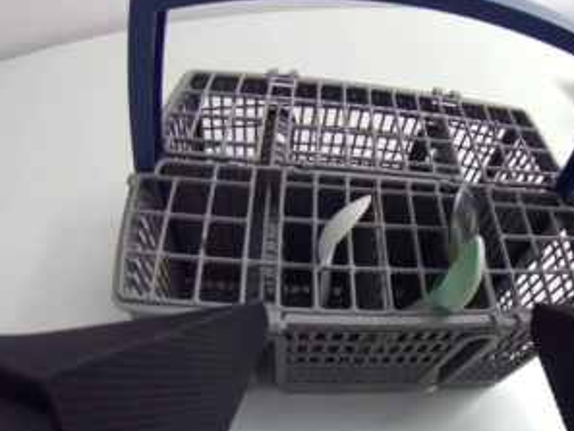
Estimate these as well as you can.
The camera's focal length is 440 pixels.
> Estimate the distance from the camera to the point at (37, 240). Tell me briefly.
Maybe 308 millimetres.
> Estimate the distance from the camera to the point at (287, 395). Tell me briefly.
Maybe 252 millimetres.
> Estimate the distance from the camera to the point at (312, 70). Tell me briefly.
Maybe 455 millimetres.
